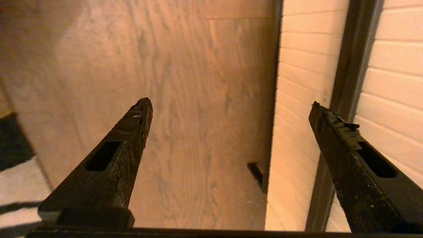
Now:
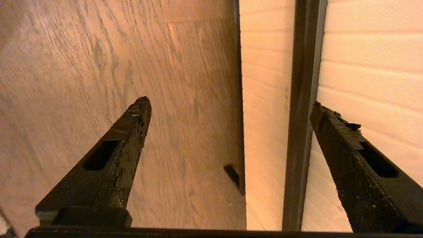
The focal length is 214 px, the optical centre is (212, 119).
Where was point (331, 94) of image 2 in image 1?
[375, 101]
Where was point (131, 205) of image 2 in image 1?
[156, 189]
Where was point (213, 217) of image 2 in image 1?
[231, 212]
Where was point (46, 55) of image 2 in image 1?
[98, 43]
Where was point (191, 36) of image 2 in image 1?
[230, 33]
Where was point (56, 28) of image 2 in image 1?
[108, 19]
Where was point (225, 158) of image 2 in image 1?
[249, 156]
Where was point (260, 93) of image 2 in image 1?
[296, 94]
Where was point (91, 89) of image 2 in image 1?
[133, 77]
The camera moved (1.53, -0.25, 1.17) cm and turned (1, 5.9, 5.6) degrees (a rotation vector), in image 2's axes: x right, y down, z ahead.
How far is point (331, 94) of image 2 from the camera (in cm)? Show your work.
Same point in image 1: (375, 101)
Lens distortion: small
Corrected for the turn = (375, 101) rotated by (-1, -5.9, -5.6) degrees = (340, 92)
Parallax in x = 340 - 331 = 9 px, too small to triangulate
Depth ≈ 17.3 cm
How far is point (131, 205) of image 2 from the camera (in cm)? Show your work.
Same point in image 1: (156, 189)
Lens distortion: small
Corrected for the turn = (156, 189) rotated by (-1, -5.9, -5.6) degrees = (139, 202)
Parallax in x = 139 - 131 = 8 px, too small to triangulate
Depth ≈ 48.0 cm
